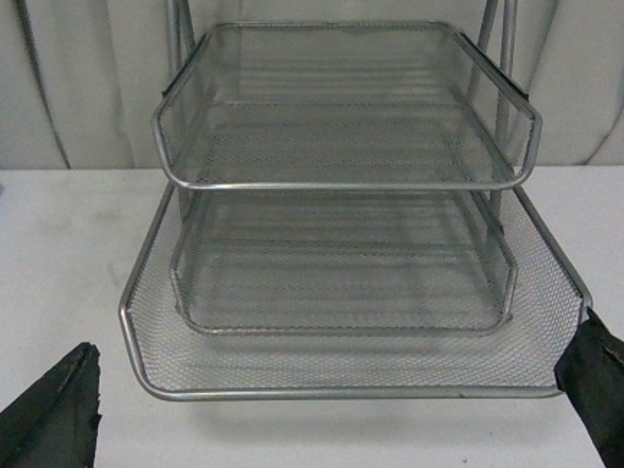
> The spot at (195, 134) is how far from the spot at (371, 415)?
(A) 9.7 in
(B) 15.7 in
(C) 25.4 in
A
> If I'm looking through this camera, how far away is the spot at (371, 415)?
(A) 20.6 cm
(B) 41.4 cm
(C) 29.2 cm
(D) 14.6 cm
B
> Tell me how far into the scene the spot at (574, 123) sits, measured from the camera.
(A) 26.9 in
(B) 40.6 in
A
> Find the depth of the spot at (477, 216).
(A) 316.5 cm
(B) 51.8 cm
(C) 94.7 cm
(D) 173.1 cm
B
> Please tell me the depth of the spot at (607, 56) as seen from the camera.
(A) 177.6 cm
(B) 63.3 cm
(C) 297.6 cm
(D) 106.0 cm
B
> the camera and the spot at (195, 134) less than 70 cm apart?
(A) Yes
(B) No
A
